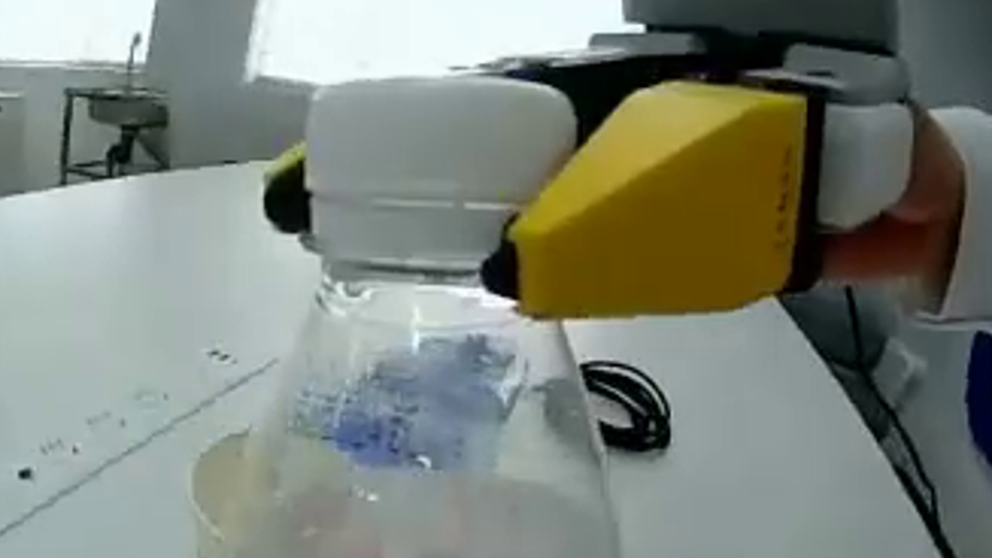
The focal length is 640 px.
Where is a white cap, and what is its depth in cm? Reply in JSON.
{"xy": [426, 165], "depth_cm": 6.5}
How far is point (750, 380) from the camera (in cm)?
65.8
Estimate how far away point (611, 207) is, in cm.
6.1
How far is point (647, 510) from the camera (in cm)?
38.5
